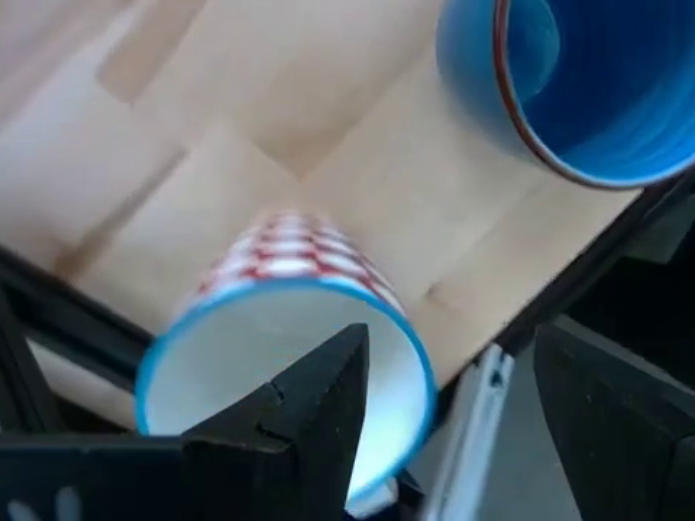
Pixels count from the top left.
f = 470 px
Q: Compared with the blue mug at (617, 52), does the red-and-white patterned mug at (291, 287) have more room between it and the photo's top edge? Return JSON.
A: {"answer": "yes"}
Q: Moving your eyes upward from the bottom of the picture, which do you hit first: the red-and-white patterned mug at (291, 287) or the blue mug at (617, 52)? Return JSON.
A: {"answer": "the red-and-white patterned mug"}
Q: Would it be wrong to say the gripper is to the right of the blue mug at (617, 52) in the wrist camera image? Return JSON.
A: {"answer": "yes"}
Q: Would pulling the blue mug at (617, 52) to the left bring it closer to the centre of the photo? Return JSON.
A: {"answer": "yes"}
